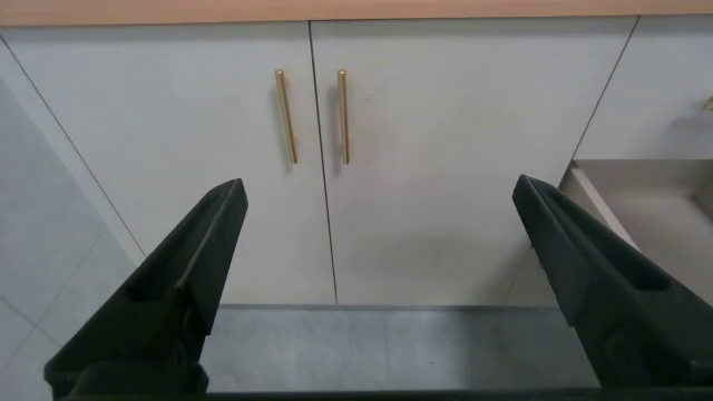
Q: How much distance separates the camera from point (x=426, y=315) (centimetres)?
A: Roughly 103.5 centimetres from the viewpoint.
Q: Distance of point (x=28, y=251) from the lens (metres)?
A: Around 0.563 metres.
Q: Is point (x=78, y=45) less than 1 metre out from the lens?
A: Yes
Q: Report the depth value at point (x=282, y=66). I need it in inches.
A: Roughly 19.1 inches.
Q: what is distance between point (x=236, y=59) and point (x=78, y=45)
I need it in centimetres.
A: About 20.8 centimetres, straight-line.
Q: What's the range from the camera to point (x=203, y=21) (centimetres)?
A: It's 44.2 centimetres away.
